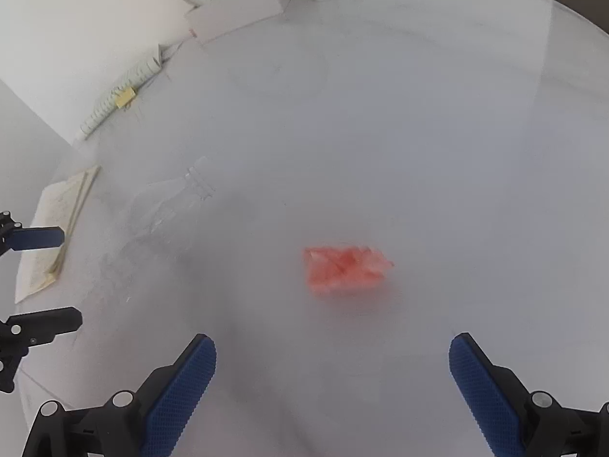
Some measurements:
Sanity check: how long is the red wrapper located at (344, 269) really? roughly 5.3 cm
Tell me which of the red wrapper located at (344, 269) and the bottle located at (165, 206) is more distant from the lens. the bottle
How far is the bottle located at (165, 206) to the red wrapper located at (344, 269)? roughly 21.4 cm
